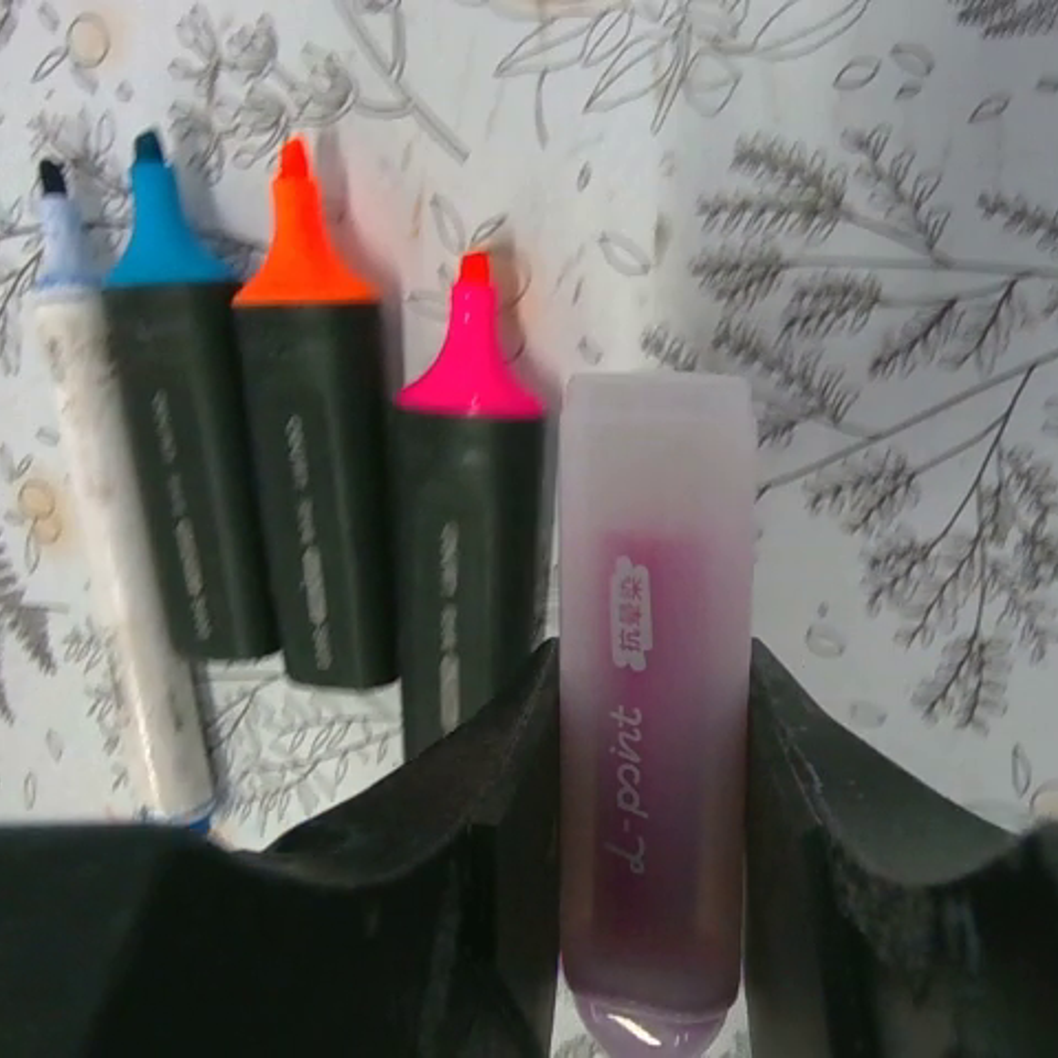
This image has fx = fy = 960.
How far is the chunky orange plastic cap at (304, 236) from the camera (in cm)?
16.7
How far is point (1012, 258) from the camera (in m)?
0.151
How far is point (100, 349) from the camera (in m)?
0.181
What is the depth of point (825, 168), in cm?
15.5
